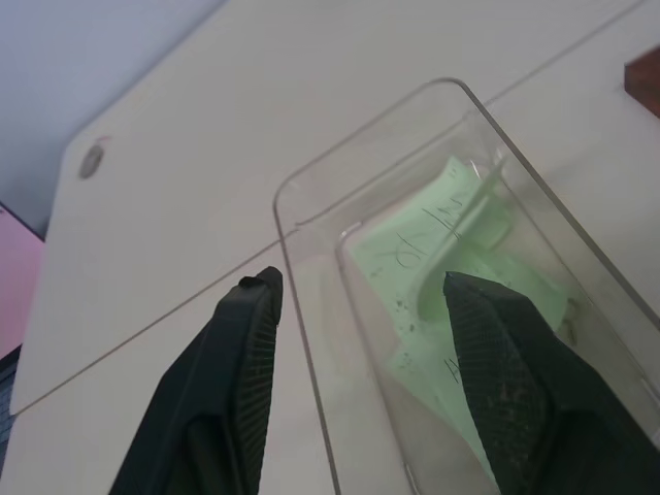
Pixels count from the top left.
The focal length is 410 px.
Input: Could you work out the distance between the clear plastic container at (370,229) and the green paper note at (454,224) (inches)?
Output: approximately 2.0 in
